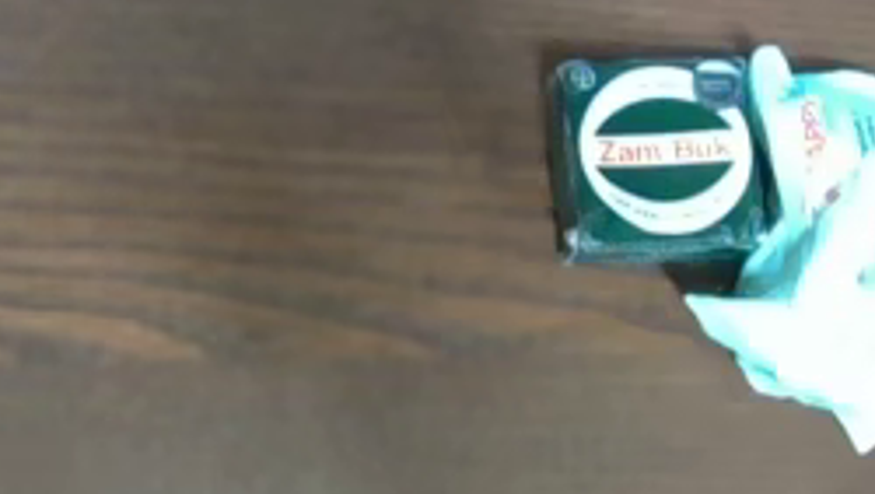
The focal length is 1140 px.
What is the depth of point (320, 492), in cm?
36.0
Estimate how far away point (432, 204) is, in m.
0.378
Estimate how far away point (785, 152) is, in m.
0.356
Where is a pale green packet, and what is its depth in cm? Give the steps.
Location: (810, 320)
Opposite edges: (777, 395), (864, 74)
Apparent span = √((864 − 777)² + (395 − 74)²) = 333 px
Actual span ≈ 10.9 cm
Depth = focal length × actual span ÷ apparent span = 1140 × 10.9 ÷ 333 = 37.3 cm
